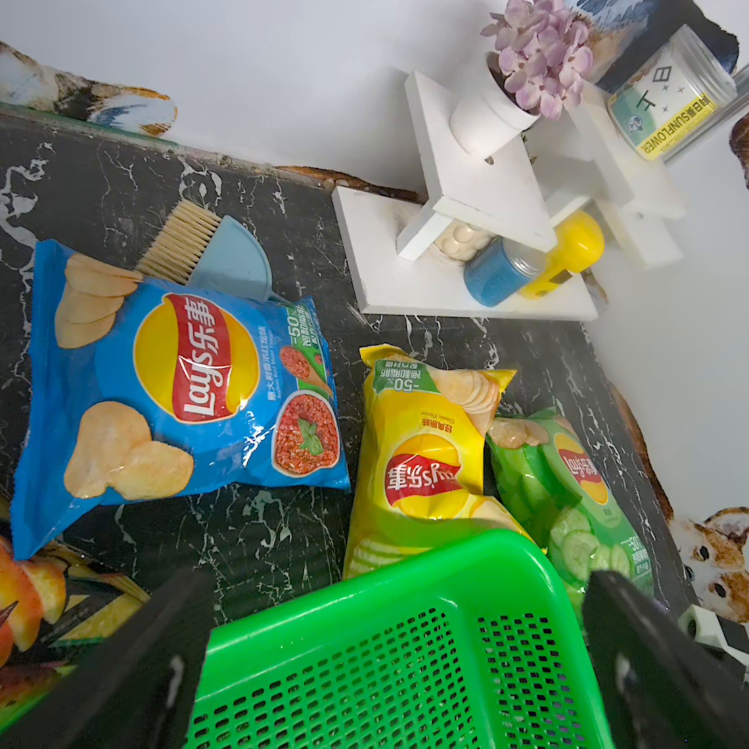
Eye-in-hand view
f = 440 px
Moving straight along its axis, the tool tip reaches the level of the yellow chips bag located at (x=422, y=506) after 188 millimeters.
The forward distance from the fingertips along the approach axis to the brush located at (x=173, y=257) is 306 millimeters.
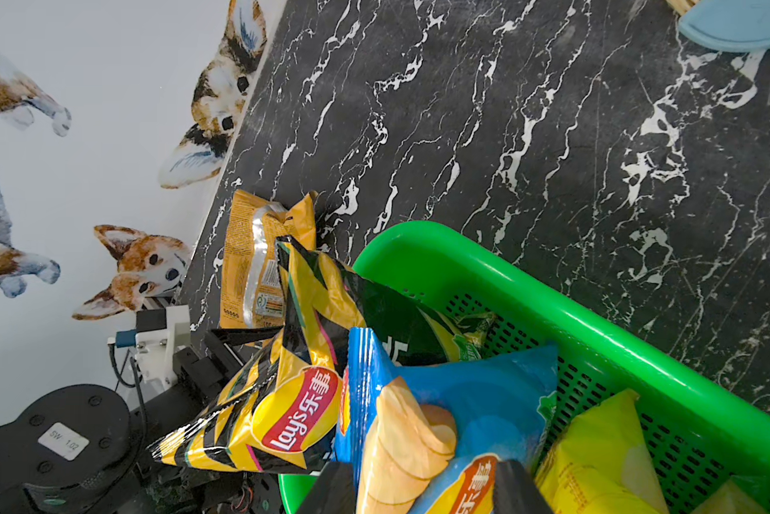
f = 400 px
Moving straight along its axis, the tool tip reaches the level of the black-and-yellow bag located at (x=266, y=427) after 96 millimeters.
